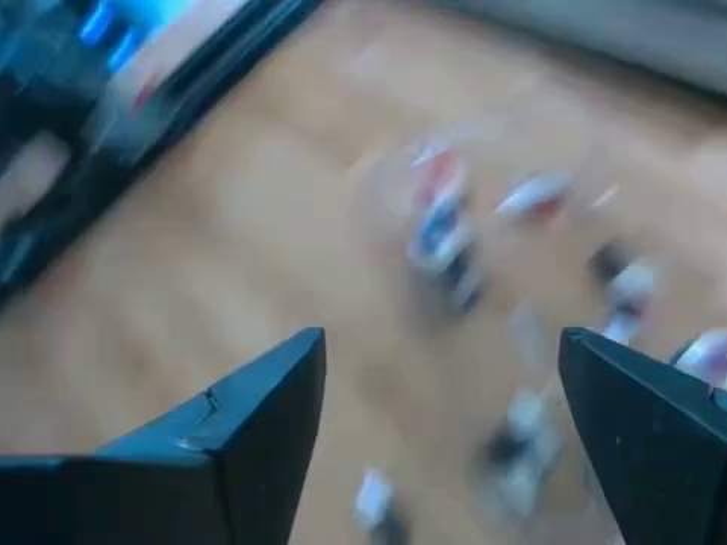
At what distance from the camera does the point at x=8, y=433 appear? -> about 0.471 metres
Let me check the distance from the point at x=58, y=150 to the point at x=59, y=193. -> about 0.057 metres
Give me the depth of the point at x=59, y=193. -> about 0.555 metres
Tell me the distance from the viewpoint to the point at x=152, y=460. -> about 0.057 metres
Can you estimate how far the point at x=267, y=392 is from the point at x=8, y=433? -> about 0.514 metres
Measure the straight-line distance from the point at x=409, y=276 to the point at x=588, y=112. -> about 0.219 metres
